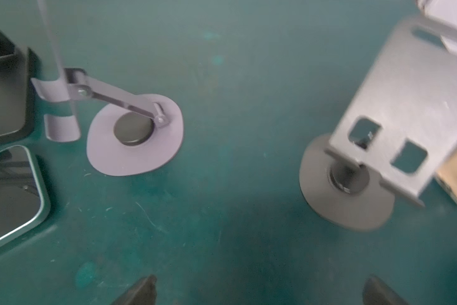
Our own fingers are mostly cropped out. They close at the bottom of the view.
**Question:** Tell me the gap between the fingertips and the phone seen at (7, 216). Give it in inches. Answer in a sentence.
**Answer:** It measures 7.6 in.

